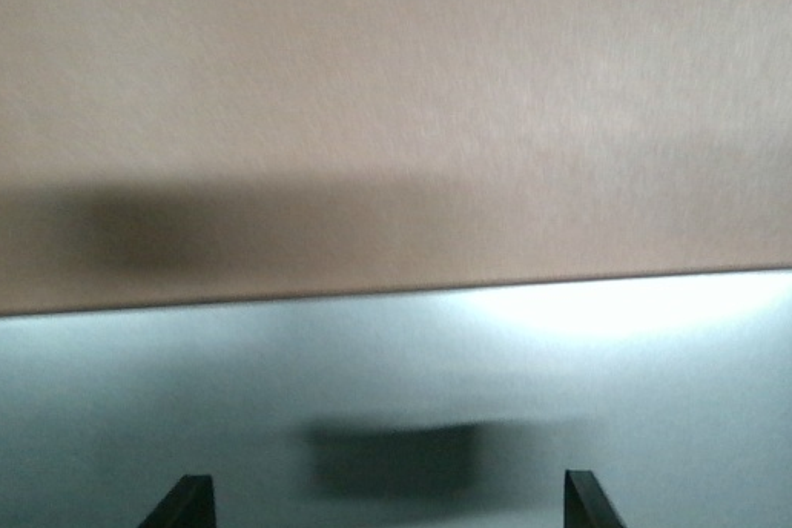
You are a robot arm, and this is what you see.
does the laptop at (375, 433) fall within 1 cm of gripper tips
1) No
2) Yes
1) No
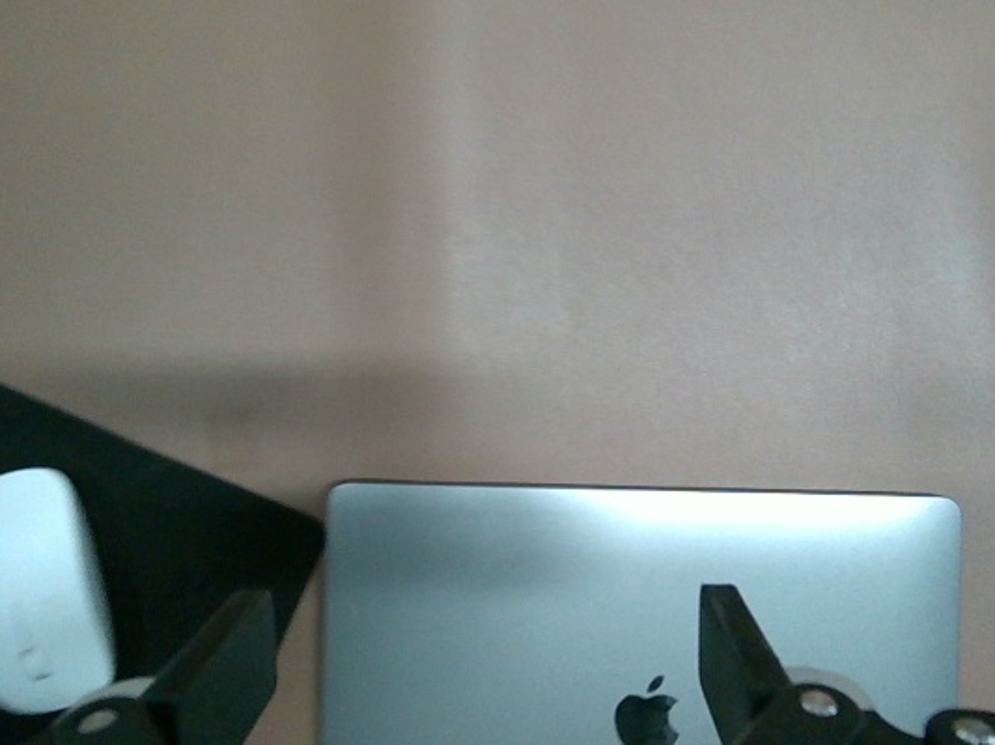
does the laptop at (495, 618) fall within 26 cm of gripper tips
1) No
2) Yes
2) Yes
